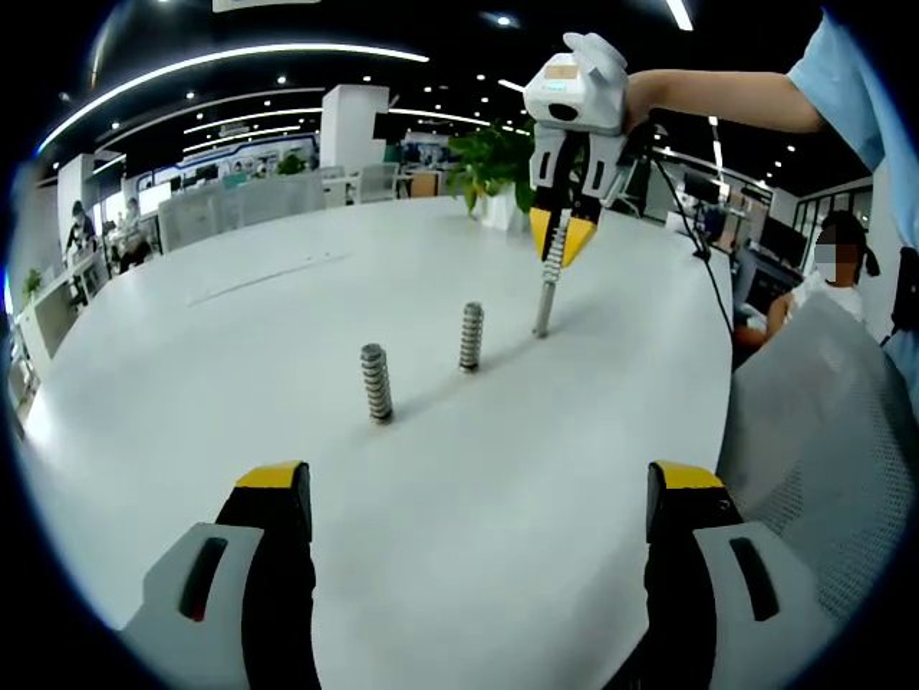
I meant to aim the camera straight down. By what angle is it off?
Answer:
56 deg
